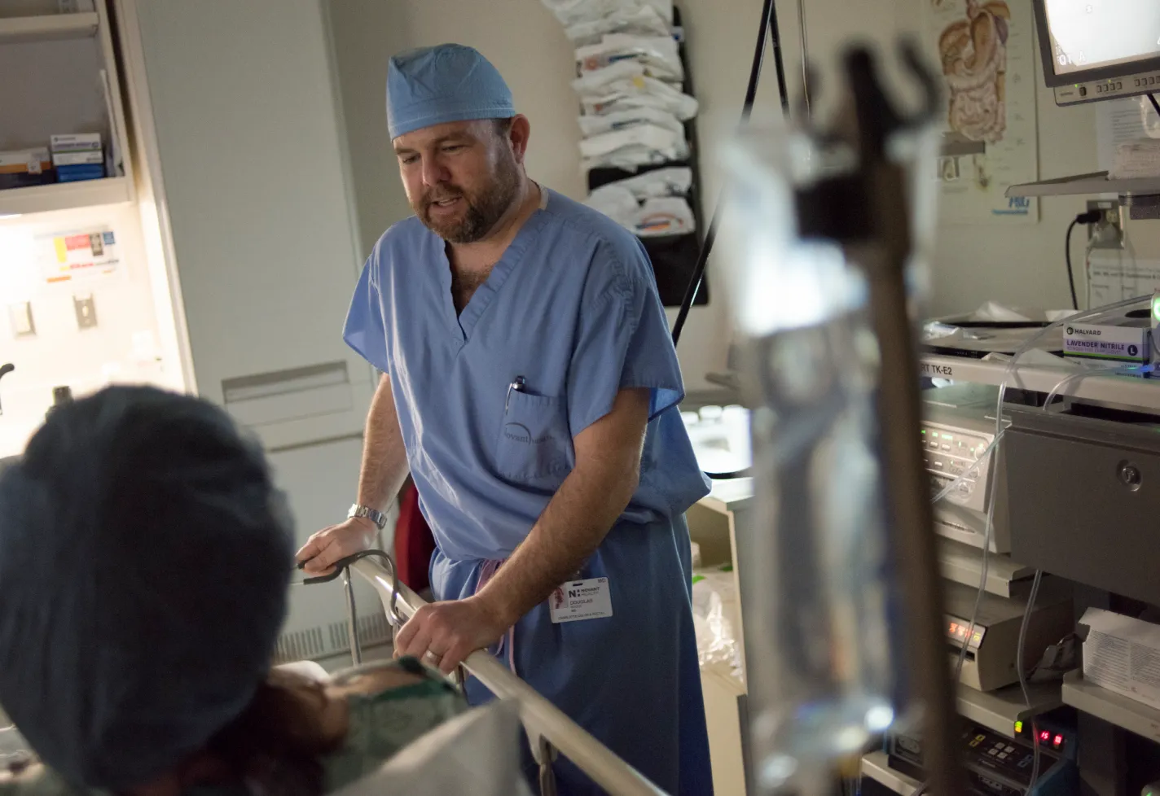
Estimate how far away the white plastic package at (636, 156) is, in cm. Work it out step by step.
Opposite edges: (583, 158), (688, 157)
Physical size ~ 29.4 cm
Size in pixels = sqrt((688 - 583)**2 + (158 - 157)**2) = 105 px
Focal length ~ 1130 px
Depth = focal length * physical size / size in pixels = 1130 * 29.4 / 105 = 316.4 cm
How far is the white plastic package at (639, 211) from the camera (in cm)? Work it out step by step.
Opposite edges: (584, 201), (694, 224)
Physical size ~ 31.7 cm
Size in pixels = sqrt((694 - 584)**2 + (224 - 201)**2) = 112 px
Depth = focal length * physical size / size in pixels = 1130 * 31.7 / 112 = 319.8 cm
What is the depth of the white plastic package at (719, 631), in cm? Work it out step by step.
Opposite edges: (719, 569), (736, 695)
Physical size ~ 27.7 cm
Size in pixels = sqrt((736 - 719)**2 + (695 - 569)**2) = 127 px
Depth = focal length * physical size / size in pixels = 1130 * 27.7 / 127 = 246.5 cm
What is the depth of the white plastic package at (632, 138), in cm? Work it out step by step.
Opposite edges: (579, 143), (684, 142)
Physical size ~ 29.0 cm
Size in pixels = sqrt((684 - 579)**2 + (143 - 142)**2) = 105 px
Depth = focal length * physical size / size in pixels = 1130 * 29.0 / 105 = 312.1 cm
